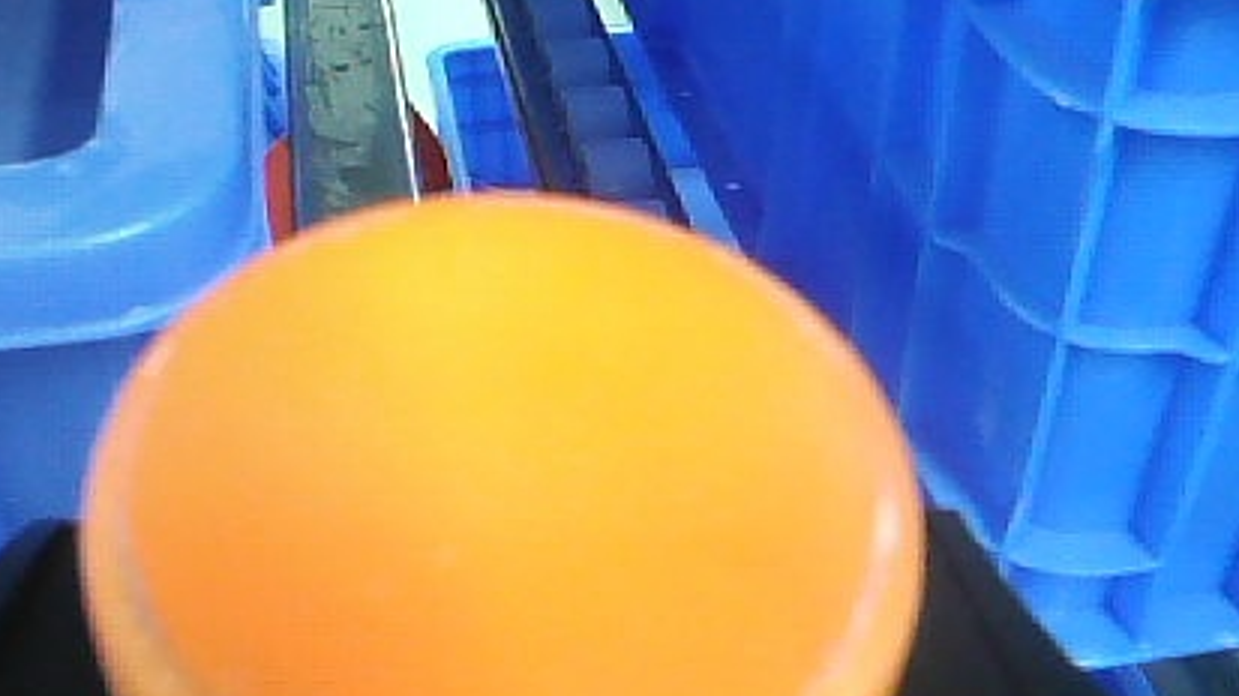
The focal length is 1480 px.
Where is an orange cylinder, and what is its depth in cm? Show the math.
Position in the image: (496, 526)
Edges: (82, 583), (925, 583)
Apparent size = 925 - 82 = 843 px
True size ≈ 4.5 cm
Depth = focal length · true size / apparent size = 1480 · 4.5 / 843 = 7.9 cm
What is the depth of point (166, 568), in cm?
7.7
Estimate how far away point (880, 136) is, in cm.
30.6
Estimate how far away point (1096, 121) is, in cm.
23.1
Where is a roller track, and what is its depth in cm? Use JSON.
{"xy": [565, 43], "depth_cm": 51.7}
